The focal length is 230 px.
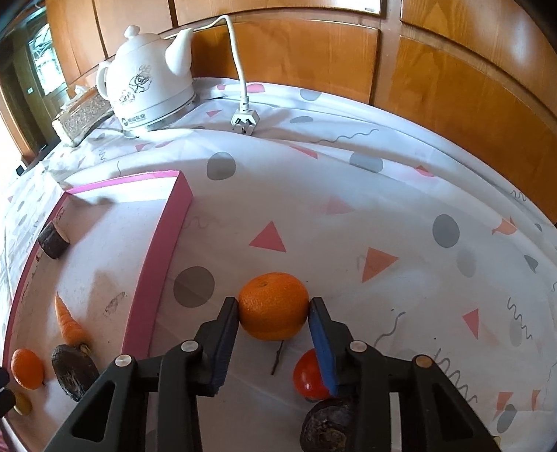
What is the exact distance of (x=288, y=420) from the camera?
0.09m

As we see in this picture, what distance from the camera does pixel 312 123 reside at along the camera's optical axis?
10.57 inches

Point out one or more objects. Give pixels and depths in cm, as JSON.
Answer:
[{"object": "red tomato", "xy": [309, 376], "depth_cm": 9.6}]

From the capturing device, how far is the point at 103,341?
0.370 feet

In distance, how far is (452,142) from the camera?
0.22 meters

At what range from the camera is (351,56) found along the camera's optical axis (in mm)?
225

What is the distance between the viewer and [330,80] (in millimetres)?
270

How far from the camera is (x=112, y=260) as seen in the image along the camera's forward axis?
155mm

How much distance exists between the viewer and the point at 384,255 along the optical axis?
160 mm

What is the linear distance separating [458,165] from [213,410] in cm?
33.4

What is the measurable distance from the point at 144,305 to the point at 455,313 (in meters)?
0.22

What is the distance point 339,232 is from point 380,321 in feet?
0.25

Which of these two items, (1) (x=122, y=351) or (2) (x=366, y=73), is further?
(2) (x=366, y=73)

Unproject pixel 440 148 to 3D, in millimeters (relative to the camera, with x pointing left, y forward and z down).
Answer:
(-206, 222, -103)

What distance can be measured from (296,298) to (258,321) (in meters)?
0.02

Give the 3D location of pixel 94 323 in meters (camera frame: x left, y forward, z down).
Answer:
(0.144, 0.121, 0.073)

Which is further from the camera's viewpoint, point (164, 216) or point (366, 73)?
point (366, 73)

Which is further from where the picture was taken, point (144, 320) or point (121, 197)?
point (121, 197)
